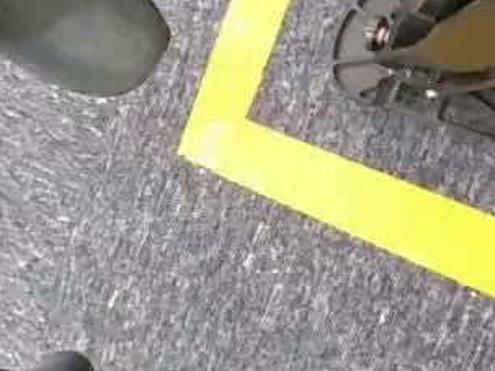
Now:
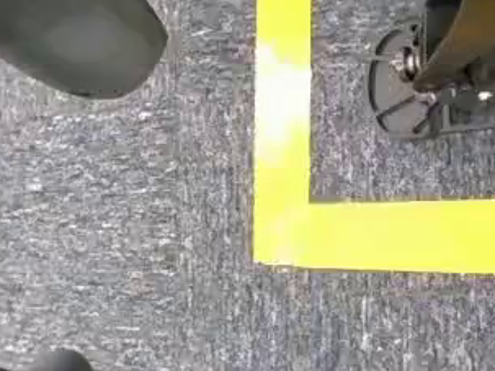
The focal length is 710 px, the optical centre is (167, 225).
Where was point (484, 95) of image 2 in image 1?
[431, 93]
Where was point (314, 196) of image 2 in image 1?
[252, 114]
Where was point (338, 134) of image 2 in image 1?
[296, 65]
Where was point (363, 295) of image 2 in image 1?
[262, 220]
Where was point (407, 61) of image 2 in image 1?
[378, 32]
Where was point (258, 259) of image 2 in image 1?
[182, 151]
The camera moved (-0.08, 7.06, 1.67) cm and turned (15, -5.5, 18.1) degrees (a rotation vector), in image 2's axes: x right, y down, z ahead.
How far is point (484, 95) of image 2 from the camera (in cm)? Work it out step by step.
In image 1: (431, 93)
Lens distortion: small
Without the rotation = (431, 93) rotated by (-15, 5.5, -18.1) degrees = (475, 189)
Shift in y = 189 − 95 = 94 px
Pixels from centre = 189 − 225 = -36 px
Depth = (focal length × move down − pixels from centre × move ahead) ÷ shift = (710 × 7.06 − (-36) × 1.67) ÷ 94 = (5012.6 − (-60.12)) ÷ 94 = 5072.72 ÷ 94 = 54.0 cm
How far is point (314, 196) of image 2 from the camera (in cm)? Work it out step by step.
In image 1: (252, 114)
Lens distortion: small
Without the rotation = (252, 114) rotated by (-15, 5.5, -18.1) degrees = (310, 266)
Shift in y = 266 − 196 = 70 px
Pixels from centre = 266 − 225 = 41 px
Depth = (focal length × move down − pixels from centre × move ahead) ÷ shift = (710 × 7.06 − 41 × 1.67) ÷ 70 = (5012.6 − 68.47) ÷ 70 = 4944.13 ÷ 70 = 70.6 cm
